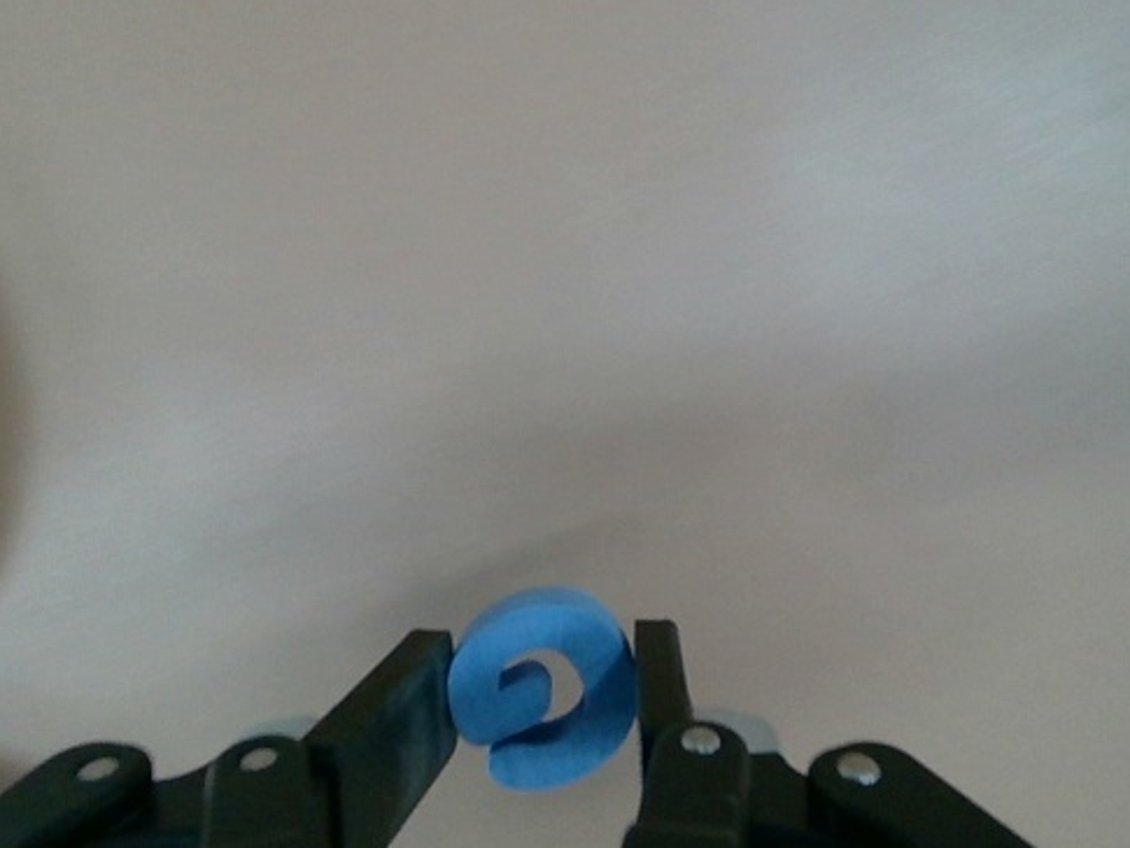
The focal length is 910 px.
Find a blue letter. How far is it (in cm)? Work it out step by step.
Location: (537, 683)
Edge pixels: (457, 732), (630, 645)
Span in the image = √((630 - 457)² + (732 - 645)²) = 194 px
True span ≈ 3.2 cm
Depth = focal length × true span / span in the image = 910 × 3.2 / 194 = 15.0 cm
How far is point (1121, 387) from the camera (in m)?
0.246
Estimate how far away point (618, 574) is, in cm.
27.0
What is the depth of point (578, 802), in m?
0.273
